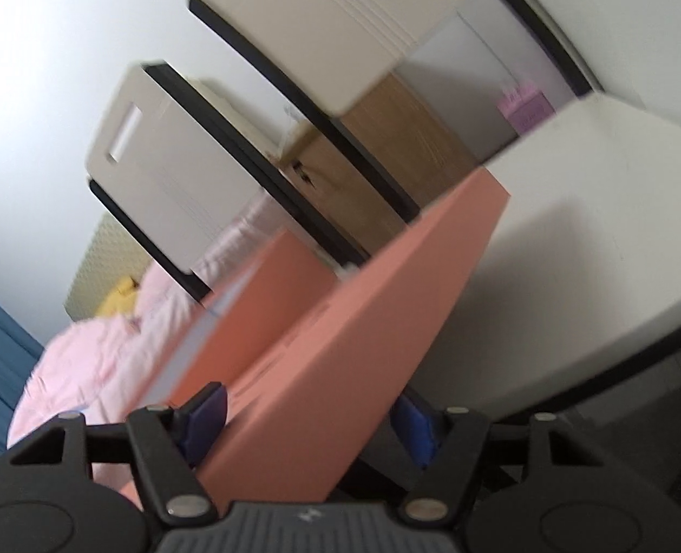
range the surface at [51, 369] to the surface at [413, 182] (mm)	1452
range the surface at [386, 232] to the surface at [314, 482] (mm)	1048
range the surface at [76, 399] to the surface at [183, 89] (mm)	891
estimated depth of the surface at [76, 399] (mm)	929
the surface at [314, 482] z distance from camera (mm)	105
the surface at [378, 216] distance from viewpoint (mm)	1107
distance camera to the surface at [386, 232] (mm)	1128
